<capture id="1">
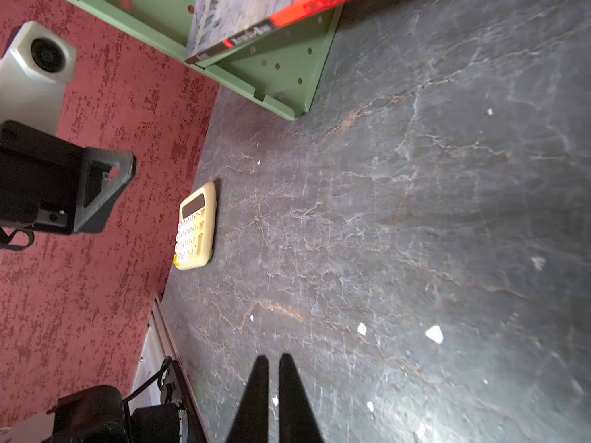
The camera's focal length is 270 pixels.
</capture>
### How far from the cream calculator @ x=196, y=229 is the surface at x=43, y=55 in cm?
Approximately 27.2 centimetres

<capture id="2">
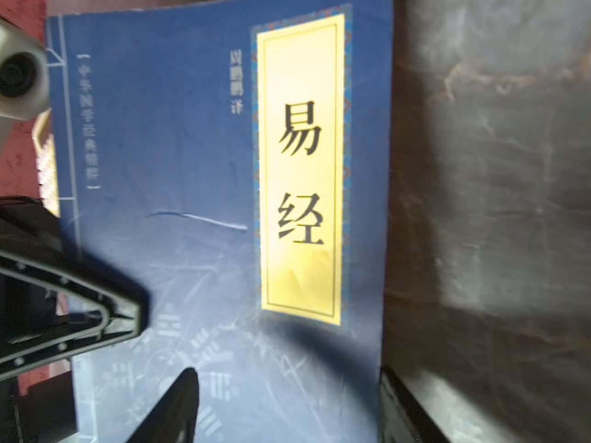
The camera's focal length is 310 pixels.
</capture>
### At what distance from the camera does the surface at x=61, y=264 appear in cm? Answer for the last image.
Approximately 11.6 centimetres

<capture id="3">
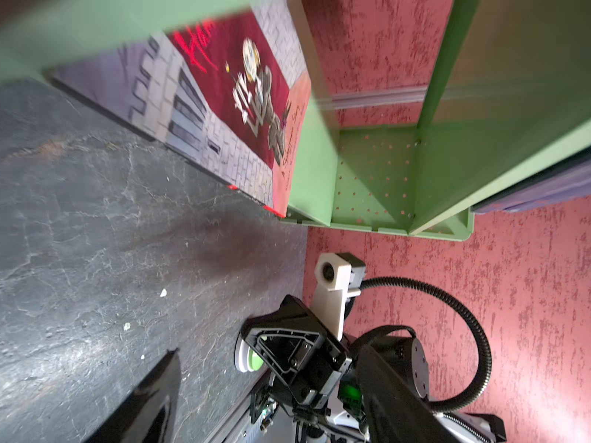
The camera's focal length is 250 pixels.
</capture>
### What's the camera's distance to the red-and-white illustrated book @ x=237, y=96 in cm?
Approximately 14.8 centimetres

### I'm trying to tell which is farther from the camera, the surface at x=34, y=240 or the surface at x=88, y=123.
The surface at x=88, y=123

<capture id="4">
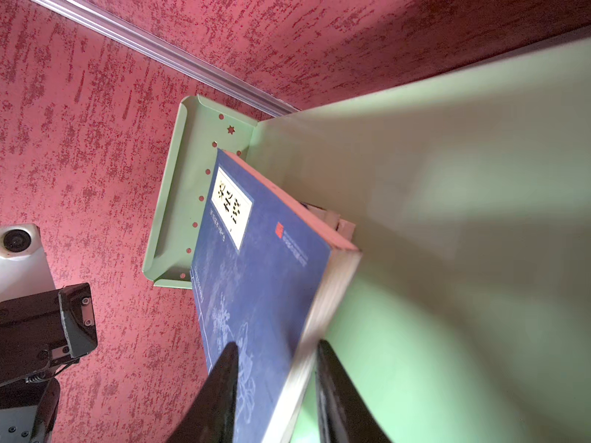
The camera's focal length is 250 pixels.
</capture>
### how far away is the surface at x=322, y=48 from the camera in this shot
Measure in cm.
Approximately 44.1 centimetres

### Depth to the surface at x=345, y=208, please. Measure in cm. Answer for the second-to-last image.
Approximately 52.2 centimetres

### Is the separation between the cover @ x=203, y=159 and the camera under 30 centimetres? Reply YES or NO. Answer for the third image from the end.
YES

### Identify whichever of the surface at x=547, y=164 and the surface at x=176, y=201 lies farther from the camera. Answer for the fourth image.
The surface at x=176, y=201

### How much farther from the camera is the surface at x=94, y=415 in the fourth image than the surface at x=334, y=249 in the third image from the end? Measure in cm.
47.7 centimetres

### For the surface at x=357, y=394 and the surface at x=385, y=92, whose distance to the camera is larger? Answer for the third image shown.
The surface at x=385, y=92

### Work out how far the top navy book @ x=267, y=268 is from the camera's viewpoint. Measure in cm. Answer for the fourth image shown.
Approximately 11.2 centimetres

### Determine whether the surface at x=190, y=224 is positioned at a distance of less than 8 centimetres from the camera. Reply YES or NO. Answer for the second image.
NO

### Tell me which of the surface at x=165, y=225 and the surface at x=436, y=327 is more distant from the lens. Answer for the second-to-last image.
The surface at x=436, y=327

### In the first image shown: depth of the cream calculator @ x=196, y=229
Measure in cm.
Approximately 42.1 centimetres

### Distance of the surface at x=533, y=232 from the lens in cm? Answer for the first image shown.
Approximately 14.0 centimetres

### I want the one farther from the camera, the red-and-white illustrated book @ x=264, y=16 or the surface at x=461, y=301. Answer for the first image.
The surface at x=461, y=301

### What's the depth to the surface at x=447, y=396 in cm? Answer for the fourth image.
Approximately 9.5 centimetres

